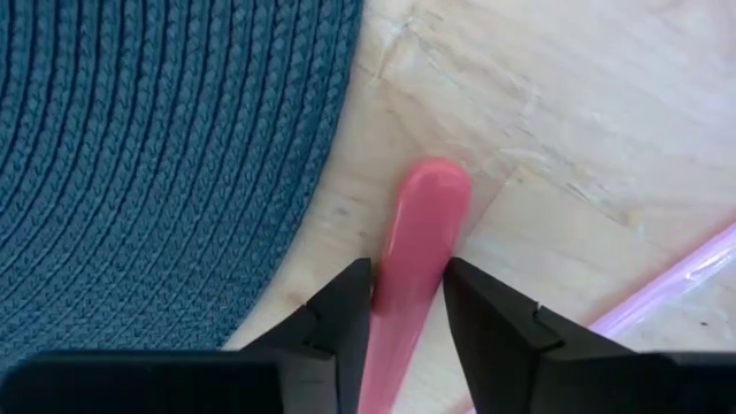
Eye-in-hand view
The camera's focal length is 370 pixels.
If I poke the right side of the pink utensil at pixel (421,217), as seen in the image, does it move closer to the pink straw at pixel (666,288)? no
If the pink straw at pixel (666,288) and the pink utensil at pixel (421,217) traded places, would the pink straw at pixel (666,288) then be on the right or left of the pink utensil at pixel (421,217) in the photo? left
